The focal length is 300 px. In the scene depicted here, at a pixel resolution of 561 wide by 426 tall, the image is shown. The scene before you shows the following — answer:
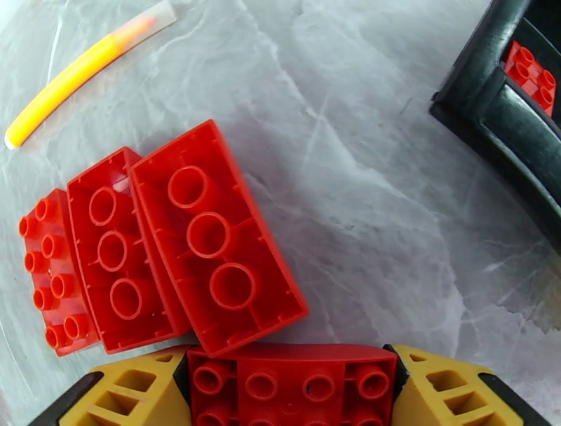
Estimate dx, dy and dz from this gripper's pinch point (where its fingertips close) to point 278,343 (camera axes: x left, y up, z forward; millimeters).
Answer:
(5, 5, 4)

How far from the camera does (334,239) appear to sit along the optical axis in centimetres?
10.1

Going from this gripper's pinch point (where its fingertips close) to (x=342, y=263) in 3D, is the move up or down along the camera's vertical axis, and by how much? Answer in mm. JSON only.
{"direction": "up", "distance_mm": 32}

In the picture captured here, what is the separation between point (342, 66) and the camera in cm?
11.3

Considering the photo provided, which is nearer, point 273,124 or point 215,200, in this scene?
point 215,200

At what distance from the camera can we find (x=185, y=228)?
8.7 cm

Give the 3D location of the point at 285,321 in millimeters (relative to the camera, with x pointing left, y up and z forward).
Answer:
(0, -28, 75)

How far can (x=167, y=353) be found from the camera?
0.267ft

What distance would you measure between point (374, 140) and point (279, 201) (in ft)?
0.14

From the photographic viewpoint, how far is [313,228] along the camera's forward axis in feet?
0.34

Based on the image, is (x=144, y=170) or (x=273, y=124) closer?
(x=144, y=170)

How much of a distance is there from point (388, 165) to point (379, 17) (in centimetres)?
8.3

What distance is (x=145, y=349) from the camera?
0.10 meters

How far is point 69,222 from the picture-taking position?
9.1 cm

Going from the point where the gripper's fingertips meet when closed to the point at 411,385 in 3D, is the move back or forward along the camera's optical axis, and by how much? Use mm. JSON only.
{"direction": "back", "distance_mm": 26}

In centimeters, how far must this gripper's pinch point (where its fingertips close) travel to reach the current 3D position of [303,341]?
0.8

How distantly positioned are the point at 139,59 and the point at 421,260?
0.16 meters

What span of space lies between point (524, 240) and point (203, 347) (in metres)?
0.13

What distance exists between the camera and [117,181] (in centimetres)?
9.3

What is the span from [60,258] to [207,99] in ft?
0.29

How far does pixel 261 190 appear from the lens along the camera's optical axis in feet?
0.35

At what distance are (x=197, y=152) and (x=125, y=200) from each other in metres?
0.03

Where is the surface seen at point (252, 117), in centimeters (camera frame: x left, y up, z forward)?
(1.3, 3.8, 11.1)

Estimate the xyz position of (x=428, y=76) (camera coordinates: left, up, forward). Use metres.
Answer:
(-0.063, 0.062, 0.110)
